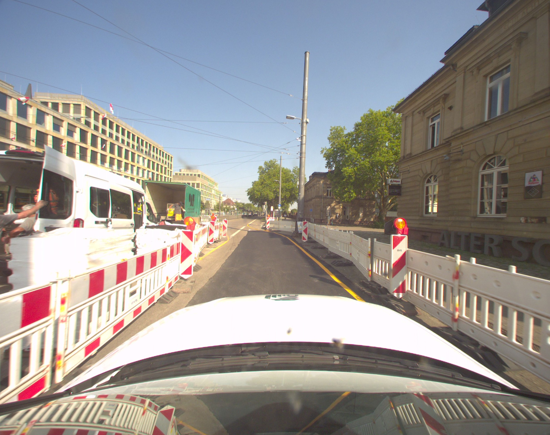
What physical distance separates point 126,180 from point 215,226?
464 centimetres

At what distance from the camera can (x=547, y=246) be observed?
7.19m

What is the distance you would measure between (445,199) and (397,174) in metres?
3.79

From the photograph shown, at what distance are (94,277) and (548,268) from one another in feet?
38.2

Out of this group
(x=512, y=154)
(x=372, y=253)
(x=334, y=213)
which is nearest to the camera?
(x=372, y=253)

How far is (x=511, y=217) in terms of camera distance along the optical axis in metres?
8.34

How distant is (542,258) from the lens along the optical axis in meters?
7.06

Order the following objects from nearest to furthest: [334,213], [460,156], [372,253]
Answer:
[372,253] → [460,156] → [334,213]

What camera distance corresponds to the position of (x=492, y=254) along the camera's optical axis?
8.59 metres

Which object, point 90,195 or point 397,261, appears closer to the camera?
point 397,261

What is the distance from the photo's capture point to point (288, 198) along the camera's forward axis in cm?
6394

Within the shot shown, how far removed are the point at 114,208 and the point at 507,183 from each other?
1404cm

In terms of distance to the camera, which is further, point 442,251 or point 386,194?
point 386,194

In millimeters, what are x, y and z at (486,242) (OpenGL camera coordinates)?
(8792, -1105, -8703)

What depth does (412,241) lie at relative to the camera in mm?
13423

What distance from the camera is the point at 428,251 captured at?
32.4ft

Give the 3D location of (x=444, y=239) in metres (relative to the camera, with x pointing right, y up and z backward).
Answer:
(8.79, -1.20, -10.96)

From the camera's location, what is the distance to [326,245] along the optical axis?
9.80 meters

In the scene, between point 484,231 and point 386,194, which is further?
point 386,194

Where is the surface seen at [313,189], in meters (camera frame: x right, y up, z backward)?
(7.90, 6.11, -47.10)

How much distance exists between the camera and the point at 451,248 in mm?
10338

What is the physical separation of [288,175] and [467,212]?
176 feet

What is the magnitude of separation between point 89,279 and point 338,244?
7.15 metres
